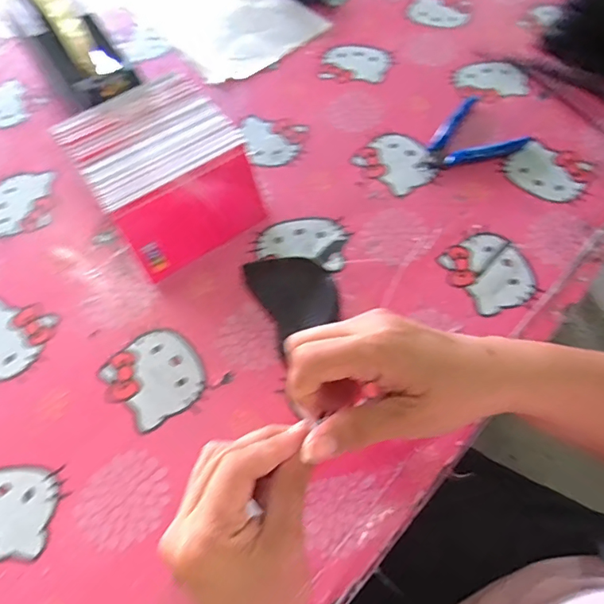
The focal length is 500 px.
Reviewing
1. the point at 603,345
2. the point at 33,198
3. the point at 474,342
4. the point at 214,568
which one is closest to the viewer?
the point at 214,568

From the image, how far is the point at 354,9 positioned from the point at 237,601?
2.247 feet

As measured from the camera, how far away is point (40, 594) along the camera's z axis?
1.096 feet

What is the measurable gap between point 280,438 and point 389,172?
0.351m

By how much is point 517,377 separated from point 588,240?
268mm

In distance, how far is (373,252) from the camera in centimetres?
46.3

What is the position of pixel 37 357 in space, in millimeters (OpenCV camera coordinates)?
(-224, 47, 422)

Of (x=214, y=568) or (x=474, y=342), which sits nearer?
(x=214, y=568)

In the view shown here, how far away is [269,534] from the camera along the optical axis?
0.744ft

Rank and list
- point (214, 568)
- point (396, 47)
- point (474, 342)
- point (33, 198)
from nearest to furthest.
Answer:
point (214, 568) → point (474, 342) → point (33, 198) → point (396, 47)

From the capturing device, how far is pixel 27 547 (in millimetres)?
348

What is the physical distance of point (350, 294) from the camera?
0.444 metres

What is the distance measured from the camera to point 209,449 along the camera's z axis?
0.256 metres

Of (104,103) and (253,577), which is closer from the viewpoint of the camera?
(253,577)

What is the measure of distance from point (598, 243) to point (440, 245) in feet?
0.472

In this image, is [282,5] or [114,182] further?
[282,5]

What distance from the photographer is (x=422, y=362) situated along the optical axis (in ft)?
0.787

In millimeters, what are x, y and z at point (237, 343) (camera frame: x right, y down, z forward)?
(-55, 36, 424)

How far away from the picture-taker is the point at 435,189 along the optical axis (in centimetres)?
49.8

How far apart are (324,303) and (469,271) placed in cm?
14.0

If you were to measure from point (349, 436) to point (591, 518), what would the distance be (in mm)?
339

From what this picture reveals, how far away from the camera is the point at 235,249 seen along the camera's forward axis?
1.532 feet

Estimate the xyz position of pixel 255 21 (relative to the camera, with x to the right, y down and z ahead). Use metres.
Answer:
(-0.059, -0.356, 0.631)
